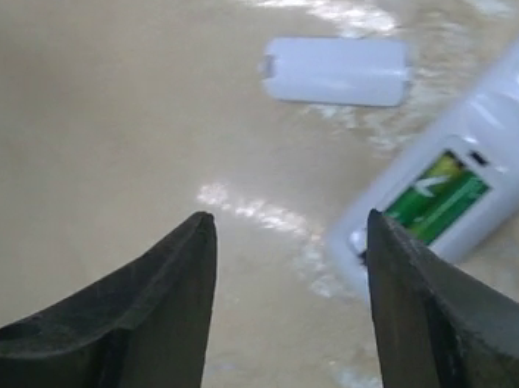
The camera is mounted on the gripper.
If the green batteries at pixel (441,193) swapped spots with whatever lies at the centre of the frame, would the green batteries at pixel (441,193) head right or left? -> Left
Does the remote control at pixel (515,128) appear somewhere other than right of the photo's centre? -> No
